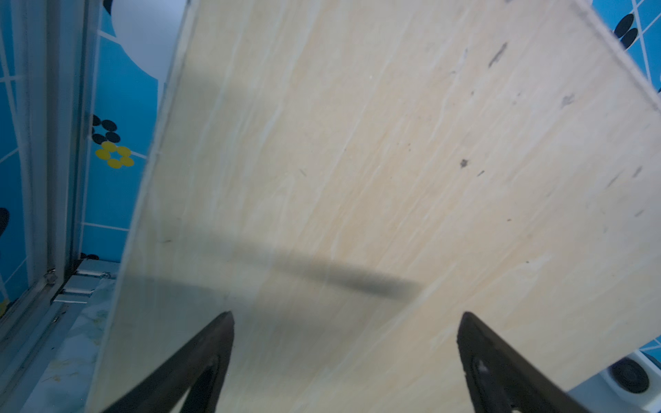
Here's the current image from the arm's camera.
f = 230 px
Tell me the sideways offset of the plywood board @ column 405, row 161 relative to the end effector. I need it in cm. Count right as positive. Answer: 2.4
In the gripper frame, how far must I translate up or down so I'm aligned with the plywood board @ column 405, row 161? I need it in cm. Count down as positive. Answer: -5.9
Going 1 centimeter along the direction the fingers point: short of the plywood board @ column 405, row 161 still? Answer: yes
